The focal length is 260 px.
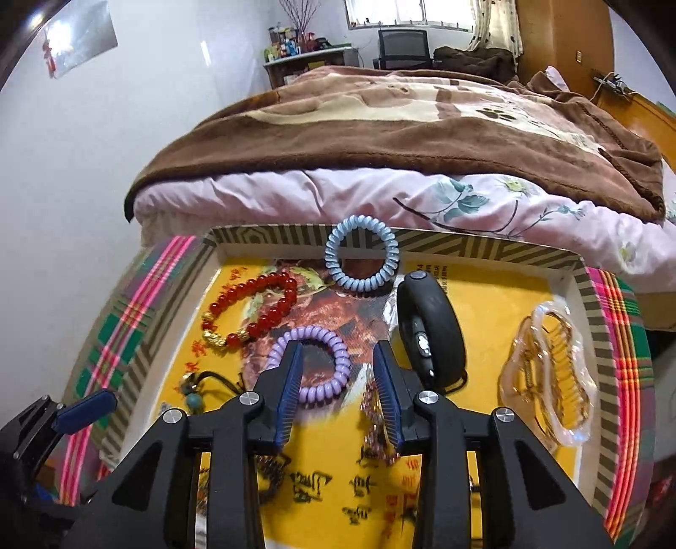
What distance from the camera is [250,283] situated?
0.203 m

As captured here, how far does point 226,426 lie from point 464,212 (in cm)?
36.6

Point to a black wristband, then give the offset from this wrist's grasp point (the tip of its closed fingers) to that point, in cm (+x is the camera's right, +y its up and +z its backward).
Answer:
(431, 334), offset (4.0, 1.4, 2.3)

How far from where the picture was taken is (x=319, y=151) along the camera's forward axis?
17.28 inches

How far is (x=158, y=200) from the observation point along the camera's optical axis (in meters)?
0.465

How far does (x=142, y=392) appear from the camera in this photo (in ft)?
0.482

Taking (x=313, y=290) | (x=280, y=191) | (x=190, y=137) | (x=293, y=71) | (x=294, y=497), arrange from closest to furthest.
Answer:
(x=294, y=497), (x=313, y=290), (x=280, y=191), (x=190, y=137), (x=293, y=71)

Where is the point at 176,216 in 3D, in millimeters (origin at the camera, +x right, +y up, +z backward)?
(-354, 150, -487)

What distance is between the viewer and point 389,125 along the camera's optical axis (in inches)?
20.11

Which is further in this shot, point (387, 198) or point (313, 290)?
point (387, 198)

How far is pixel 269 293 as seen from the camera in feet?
0.662

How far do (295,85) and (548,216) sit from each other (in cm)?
87.0

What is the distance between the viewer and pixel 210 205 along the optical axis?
44.7 cm

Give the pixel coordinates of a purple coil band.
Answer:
(313, 365)

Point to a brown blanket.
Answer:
[402,127]

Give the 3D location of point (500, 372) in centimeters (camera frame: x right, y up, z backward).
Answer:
(10.3, -5.6, -13.2)

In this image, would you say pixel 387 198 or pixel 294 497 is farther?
pixel 387 198

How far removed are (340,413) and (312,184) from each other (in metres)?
0.358

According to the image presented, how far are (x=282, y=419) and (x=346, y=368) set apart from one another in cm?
7.8

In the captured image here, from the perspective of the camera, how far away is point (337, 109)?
60.1cm
